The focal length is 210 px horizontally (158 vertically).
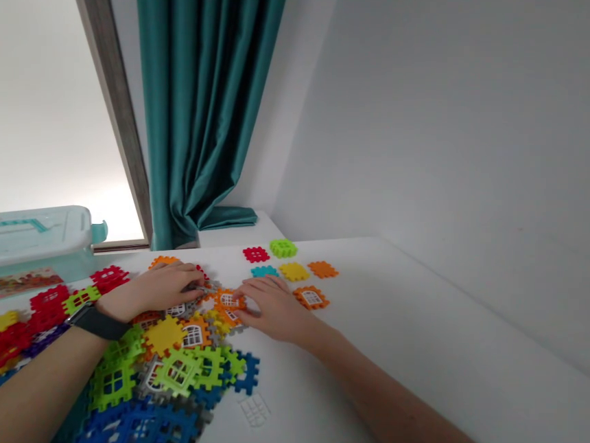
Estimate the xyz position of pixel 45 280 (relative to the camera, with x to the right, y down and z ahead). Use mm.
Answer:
(-422, 140, 266)

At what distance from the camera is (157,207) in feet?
2.588

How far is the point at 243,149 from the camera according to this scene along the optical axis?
75.9 centimetres

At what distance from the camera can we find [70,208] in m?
0.323

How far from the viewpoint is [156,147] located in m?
0.614

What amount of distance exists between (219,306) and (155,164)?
2.160 feet

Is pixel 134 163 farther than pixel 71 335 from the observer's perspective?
Yes

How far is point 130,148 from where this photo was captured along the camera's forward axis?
0.691 m

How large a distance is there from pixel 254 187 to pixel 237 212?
0.703 feet

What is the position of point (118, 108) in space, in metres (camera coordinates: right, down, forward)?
(-0.593, -0.521, 0.582)

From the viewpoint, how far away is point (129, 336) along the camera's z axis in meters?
0.249

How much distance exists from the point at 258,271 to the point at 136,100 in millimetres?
840

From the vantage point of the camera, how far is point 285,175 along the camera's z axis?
111.5cm

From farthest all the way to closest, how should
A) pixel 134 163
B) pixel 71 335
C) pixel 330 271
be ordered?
pixel 134 163
pixel 330 271
pixel 71 335

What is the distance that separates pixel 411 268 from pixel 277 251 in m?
0.334

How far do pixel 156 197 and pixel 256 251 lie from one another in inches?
22.35

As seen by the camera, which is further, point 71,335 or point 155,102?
point 155,102

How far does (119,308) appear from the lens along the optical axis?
8.28 inches

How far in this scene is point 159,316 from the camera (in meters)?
0.291

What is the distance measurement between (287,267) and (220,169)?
0.599m

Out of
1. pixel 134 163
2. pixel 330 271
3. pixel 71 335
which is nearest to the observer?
pixel 71 335

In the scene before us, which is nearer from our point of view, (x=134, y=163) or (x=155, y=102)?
(x=155, y=102)

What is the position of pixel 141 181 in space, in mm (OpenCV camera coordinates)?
(-666, -234, 796)
